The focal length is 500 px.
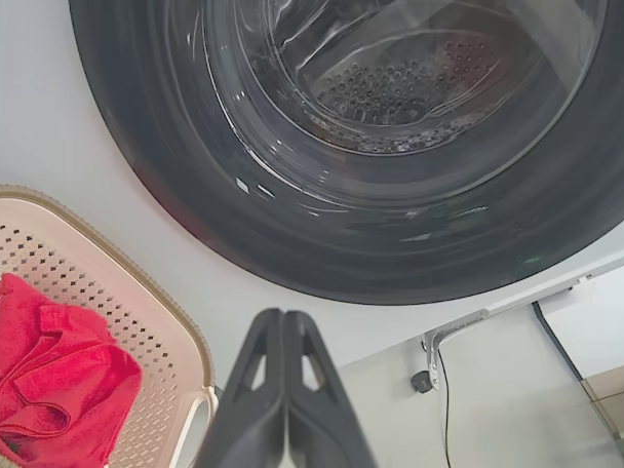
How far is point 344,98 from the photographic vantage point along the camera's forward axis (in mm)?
406

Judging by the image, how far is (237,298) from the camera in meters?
0.47

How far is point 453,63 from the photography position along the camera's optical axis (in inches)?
15.15

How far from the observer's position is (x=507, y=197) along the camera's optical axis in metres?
0.40

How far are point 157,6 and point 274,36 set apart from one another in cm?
8.8

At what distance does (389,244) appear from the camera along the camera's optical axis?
41.6cm

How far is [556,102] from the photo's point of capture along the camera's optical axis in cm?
37.1

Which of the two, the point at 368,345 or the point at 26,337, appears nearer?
the point at 26,337

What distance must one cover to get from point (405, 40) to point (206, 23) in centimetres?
14.5

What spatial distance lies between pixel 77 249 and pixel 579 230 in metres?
0.40

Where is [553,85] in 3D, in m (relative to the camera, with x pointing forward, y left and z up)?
(0.368, -0.169, 0.103)

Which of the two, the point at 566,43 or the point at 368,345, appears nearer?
the point at 566,43

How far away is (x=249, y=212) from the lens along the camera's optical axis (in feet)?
1.31

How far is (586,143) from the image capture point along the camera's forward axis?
373mm

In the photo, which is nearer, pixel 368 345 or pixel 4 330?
pixel 4 330

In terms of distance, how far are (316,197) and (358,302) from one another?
9.5 centimetres

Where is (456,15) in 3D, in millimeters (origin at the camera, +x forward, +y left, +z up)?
(368, -101, 152)

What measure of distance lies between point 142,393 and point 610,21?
45.5cm

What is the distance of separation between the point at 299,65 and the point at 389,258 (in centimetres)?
16.7

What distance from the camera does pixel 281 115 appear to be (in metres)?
0.40

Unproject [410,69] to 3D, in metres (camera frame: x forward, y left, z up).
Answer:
(0.392, -0.074, 0.123)
